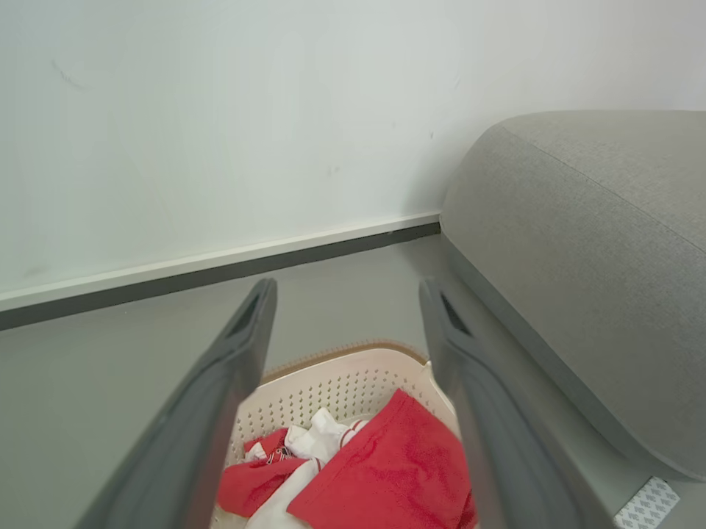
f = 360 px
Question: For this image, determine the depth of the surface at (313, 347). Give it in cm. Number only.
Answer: 58.0

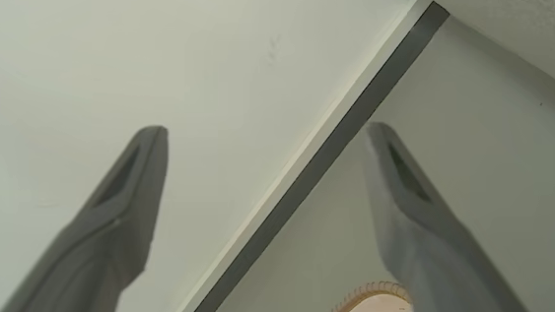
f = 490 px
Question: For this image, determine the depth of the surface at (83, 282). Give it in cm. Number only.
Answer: 7.7

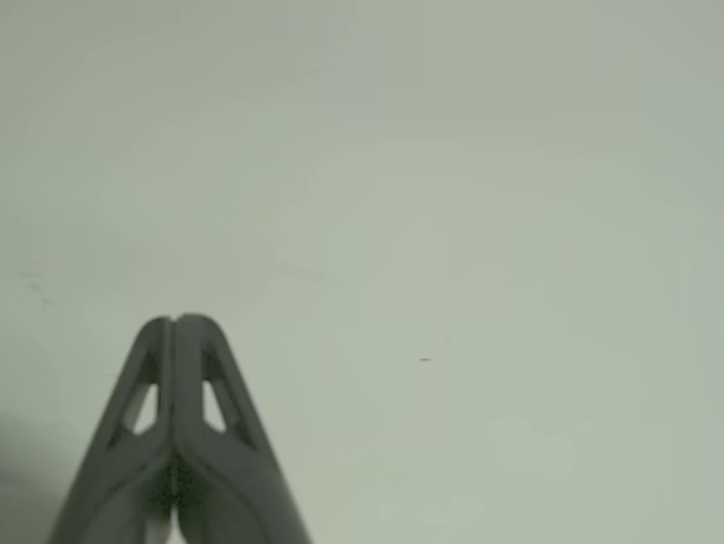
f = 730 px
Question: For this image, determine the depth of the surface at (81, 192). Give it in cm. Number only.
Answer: 53.1

